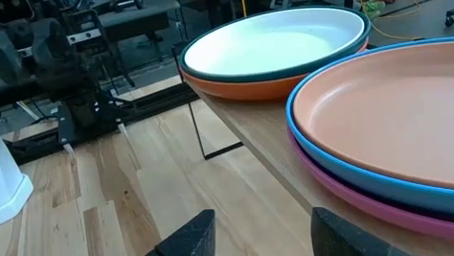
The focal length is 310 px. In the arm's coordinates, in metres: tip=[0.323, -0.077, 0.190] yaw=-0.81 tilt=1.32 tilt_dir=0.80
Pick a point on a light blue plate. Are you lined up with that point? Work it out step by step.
Light blue plate: at (382, 177)
Where the gripper would land if lowered vertically: below the image
Gap right in the image ≈ 0.051 m
Gap up in the image ≈ 0.026 m
Image right, in the arm's axes = (cos(yaw), sin(yaw)) = (cos(-0.81), sin(-0.81)) = (0.689, -0.724)
Image up, in the arm's axes = (-sin(yaw), cos(yaw)) = (0.724, 0.689)
Move = gap right · image right + gap up · image up = 0.051 · (0.689, -0.724) + 0.026 · (0.724, 0.689) = (0.054, -0.019) m
Target = tip + move = (0.323, -0.077) + (0.054, -0.019) = (0.377, -0.096) m
Length of the move = √(0.054² + (-0.019)²) = 0.057 m
Lined up (within 0.02 m)? 0.057 ≥ 0.02, so no
